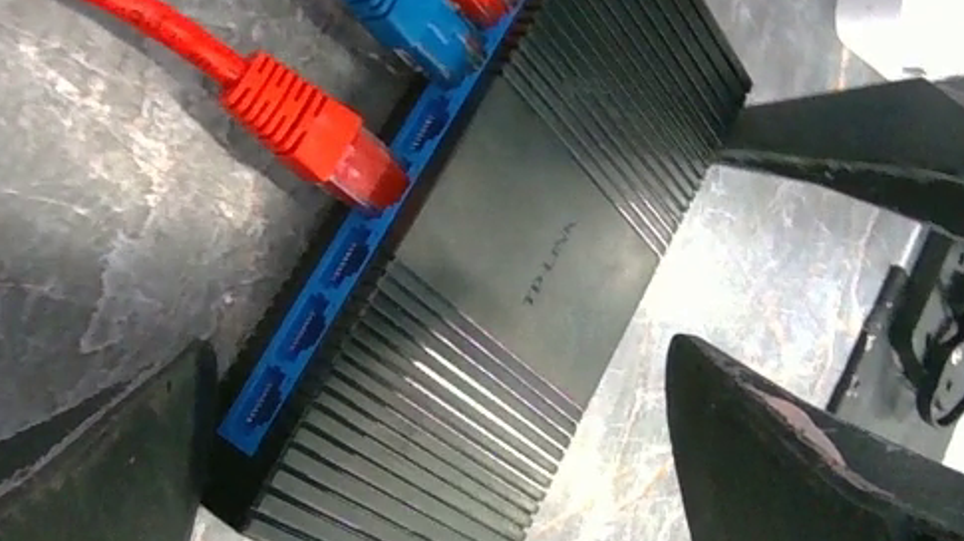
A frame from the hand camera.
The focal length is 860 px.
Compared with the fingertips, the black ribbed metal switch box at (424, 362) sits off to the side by 0.002 m left.
